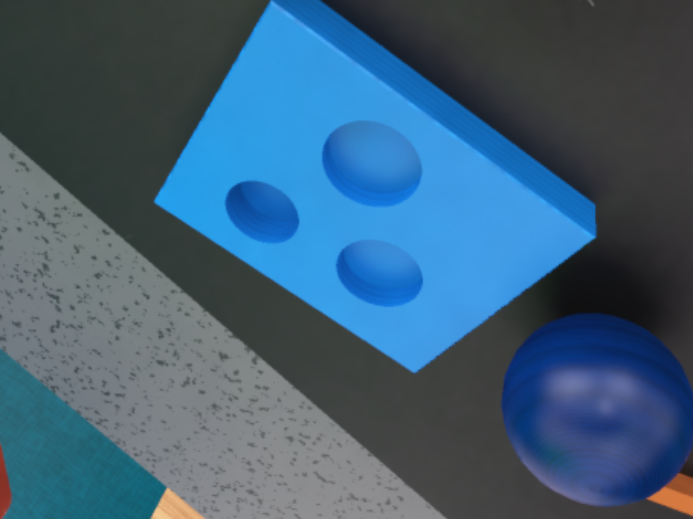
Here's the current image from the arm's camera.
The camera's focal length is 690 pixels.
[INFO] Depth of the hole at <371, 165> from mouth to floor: 0.5 centimeters
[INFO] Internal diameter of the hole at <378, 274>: 2.2 centimeters
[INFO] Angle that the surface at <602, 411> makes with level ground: 50°
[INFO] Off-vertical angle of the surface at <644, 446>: 52°
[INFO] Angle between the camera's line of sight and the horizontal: 45°
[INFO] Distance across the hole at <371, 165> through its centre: 2.2 centimeters
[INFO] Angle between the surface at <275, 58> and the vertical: 90°
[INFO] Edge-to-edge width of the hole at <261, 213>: 1.9 centimeters
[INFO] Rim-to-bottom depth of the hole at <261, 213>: 0.9 centimeters
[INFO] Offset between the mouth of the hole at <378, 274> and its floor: 0.6 centimeters
